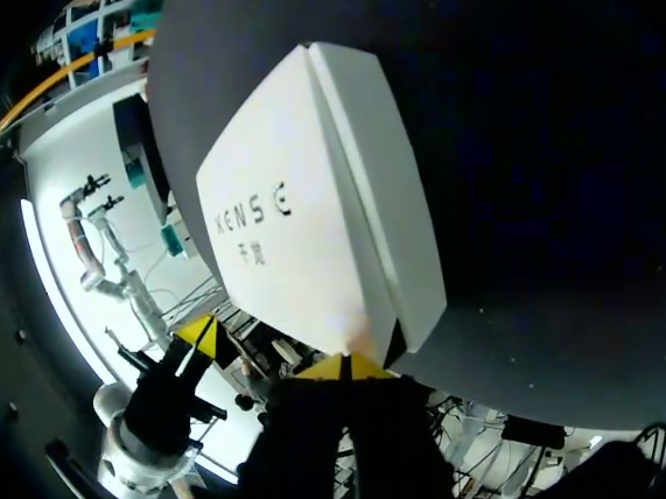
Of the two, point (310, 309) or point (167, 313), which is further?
point (167, 313)

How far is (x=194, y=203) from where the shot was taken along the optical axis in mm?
432

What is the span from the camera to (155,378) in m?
0.173

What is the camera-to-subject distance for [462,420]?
0.729 metres

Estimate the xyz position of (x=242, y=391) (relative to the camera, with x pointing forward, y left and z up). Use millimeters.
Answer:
(2892, 1322, -2001)

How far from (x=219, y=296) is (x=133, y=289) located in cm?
70.3

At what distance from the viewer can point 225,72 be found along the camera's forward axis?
0.166 meters

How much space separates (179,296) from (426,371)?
10.521ft

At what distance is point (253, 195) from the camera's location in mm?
121

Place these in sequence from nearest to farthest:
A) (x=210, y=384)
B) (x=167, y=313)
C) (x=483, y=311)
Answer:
1. (x=483, y=311)
2. (x=167, y=313)
3. (x=210, y=384)

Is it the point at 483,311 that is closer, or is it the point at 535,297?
the point at 535,297

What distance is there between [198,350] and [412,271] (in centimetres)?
20.4

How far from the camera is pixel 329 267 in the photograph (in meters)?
0.096

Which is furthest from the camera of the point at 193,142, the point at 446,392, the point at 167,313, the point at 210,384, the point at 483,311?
the point at 210,384

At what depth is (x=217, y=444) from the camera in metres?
2.224

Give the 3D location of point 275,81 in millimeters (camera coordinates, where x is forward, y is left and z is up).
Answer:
(81, 24, 69)

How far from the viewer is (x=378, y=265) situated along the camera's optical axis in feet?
0.294

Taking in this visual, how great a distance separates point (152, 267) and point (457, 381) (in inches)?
125.69

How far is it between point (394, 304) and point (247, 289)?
123mm

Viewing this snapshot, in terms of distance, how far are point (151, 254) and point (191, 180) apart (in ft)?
9.138

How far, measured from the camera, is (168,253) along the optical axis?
8.271 feet

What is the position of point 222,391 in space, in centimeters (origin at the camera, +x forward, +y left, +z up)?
(276.7, 158.7, -197.1)

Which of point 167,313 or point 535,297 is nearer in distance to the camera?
point 535,297
